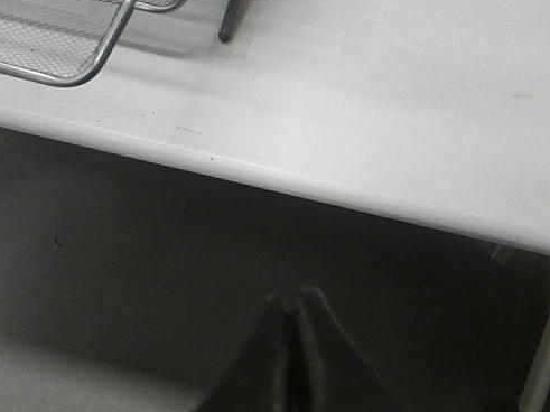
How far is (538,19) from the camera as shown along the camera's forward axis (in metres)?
0.481

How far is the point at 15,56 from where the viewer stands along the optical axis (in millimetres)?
437

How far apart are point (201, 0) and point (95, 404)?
812 millimetres

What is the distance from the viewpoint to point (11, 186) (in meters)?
1.217

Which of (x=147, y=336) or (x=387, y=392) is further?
(x=147, y=336)

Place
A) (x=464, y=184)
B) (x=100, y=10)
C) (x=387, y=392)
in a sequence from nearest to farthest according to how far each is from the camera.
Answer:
(x=387, y=392) < (x=464, y=184) < (x=100, y=10)

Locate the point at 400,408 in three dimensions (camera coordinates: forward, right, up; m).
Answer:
(0.072, 0.016, -0.026)

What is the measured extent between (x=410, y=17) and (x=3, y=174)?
103.8cm

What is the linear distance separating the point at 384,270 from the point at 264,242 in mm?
254

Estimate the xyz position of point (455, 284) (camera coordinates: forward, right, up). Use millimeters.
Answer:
(1123, 366, -160)

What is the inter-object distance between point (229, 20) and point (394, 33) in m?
0.142

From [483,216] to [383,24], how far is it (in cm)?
19.1

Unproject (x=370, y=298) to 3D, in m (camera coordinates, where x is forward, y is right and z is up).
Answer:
(1.109, 0.191, -0.185)

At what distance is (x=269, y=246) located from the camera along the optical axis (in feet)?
3.797

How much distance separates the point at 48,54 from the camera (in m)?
0.440

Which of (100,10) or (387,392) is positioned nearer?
(387,392)

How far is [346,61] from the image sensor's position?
45.1 cm

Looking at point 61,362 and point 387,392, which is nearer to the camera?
point 387,392

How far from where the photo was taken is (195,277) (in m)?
1.131

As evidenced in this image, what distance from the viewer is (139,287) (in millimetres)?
1123

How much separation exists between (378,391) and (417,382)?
3.419 feet

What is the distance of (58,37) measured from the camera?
448mm

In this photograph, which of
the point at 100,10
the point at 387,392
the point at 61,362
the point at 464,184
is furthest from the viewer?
the point at 61,362
